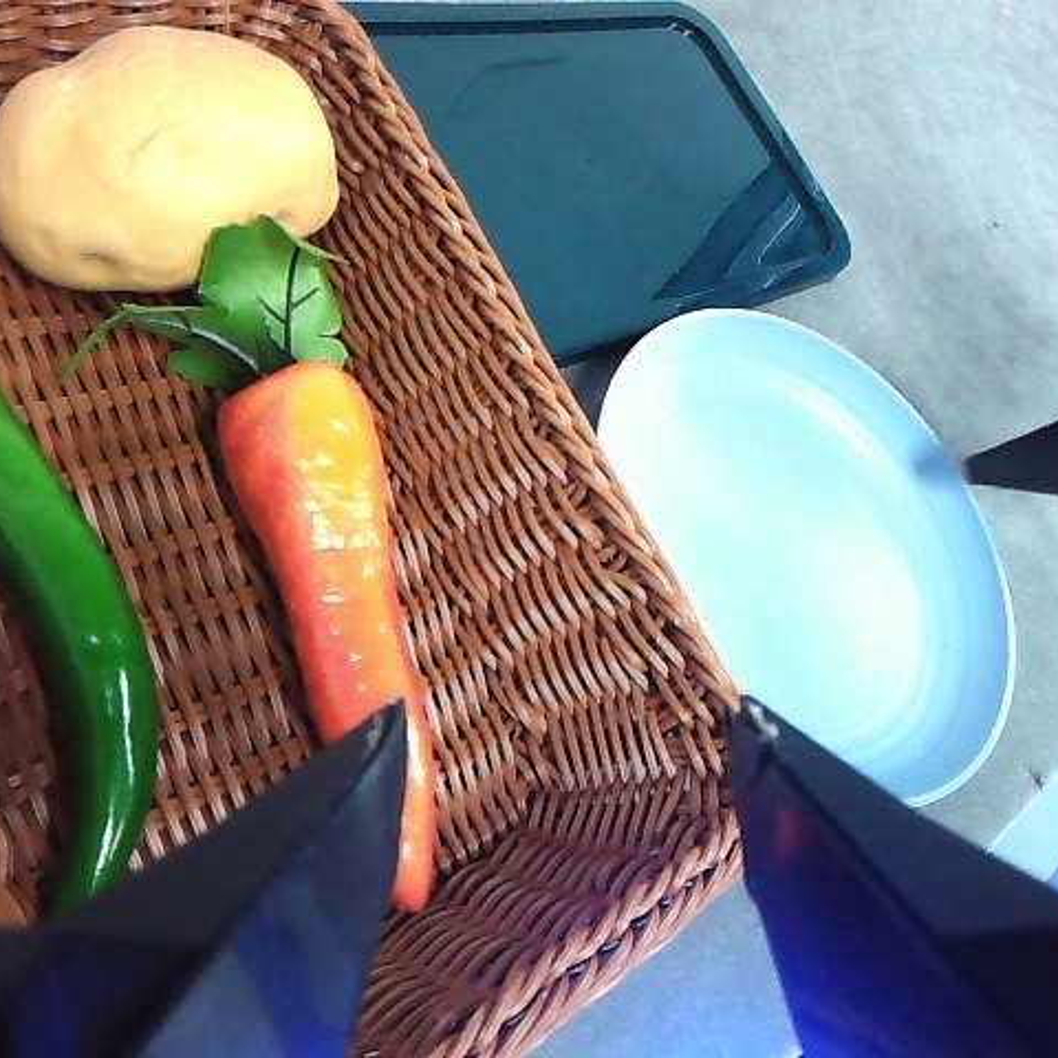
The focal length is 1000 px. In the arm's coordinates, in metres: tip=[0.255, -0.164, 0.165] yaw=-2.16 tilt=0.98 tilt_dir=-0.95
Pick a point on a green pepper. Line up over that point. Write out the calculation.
Green pepper: at (16, 541)
Where the gripper would land: (285, 920)
Offset right in the image ≈ -0.078 m
Offset up in the image ≈ 0.067 m
Image right, in the arm's axes = (cos(yaw), sin(yaw)) = (cos(-2.16), sin(-2.16)) = (-0.556, -0.831)
Image up, in the arm's axes = (-sin(yaw), cos(yaw)) = (0.831, -0.556)
Move = offset right * image right + offset up * image up = -0.078 * (-0.556, -0.831) + 0.067 * (0.831, -0.556) = (0.099, 0.028) m
Goal = tip + move = (0.255, -0.164) + (0.099, 0.028) = (0.354, -0.136) m
Distance to move = sqrt(0.099^2 + 0.028^2) = 0.103 m
Lined up to begin with (within 0.02 m)? 0.103 >= 0.02, so no
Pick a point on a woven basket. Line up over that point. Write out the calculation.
Woven basket: at (556, 664)
Where the gripper would land: (285, 920)
Offset right in the image ≈ 0.063 m
Offset up in the image ≈ 0.071 m
Image right, in the arm's axes = (cos(yaw), sin(yaw)) = (cos(-2.16), sin(-2.16)) = (-0.556, -0.831)
Image up, in the arm's axes = (-sin(yaw), cos(yaw)) = (0.831, -0.556)
Move = offset right * image right + offset up * image up = 0.063 * (-0.556, -0.831) + 0.071 * (0.831, -0.556) = (0.024, -0.092) m
Goal = tip + move = (0.255, -0.164) + (0.024, -0.092) = (0.279, -0.256) m
Distance to move = sqrt(0.024^2 + (-0.092)^2) = 0.095 m
Lined up to begin with (within 0.02 m)? 0.095 >= 0.02, so no
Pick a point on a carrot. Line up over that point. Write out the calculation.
Carrot: at (325, 583)
Where the gripper would land: (285, 920)
Offset right in the image ≈ -0.010 m (as if seen from straight overhead; perspective puts the point's pixel right of the landing spot)
Offset up in the image ≈ 0.073 m
Image right, in the arm's axes = (cos(yaw), sin(yaw)) = (cos(-2.16), sin(-2.16)) = (-0.556, -0.831)
Image up, in the arm's axes = (-sin(yaw), cos(yaw)) = (0.831, -0.556)
Move = offset right * image right + offset up * image up = -0.010 * (-0.556, -0.831) + 0.073 * (0.831, -0.556) = (0.066, -0.032) m
Goal = tip + move = (0.255, -0.164) + (0.066, -0.032) = (0.321, -0.196) m
Distance to move = sqrt(0.066^2 + (-0.032)^2) = 0.073 m
Lined up to begin with (within 0.02 m)? 0.073 >= 0.02, so no
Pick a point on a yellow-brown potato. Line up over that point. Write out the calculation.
Yellow-brown potato: at (162, 150)
Where the gripper would land: (285, 920)
Offset right in the image ≈ -0.071 m
Offset up in the image ≈ 0.164 m
Image right, in the arm's axes = (cos(yaw), sin(yaw)) = (cos(-2.16), sin(-2.16)) = (-0.556, -0.831)
Image up, in the arm's axes = (-sin(yaw), cos(yaw)) = (0.831, -0.556)
Move = offset right * image right + offset up * image up = -0.071 * (-0.556, -0.831) + 0.164 * (0.831, -0.556) = (0.176, -0.032) m
Goal = tip + move = (0.255, -0.164) + (0.176, -0.032) = (0.431, -0.196) m
Distance to move = sqrt(0.176^2 + (-0.032)^2) = 0.179 m
Lined up to begin with (within 0.02 m)? 0.179 >= 0.02, so no
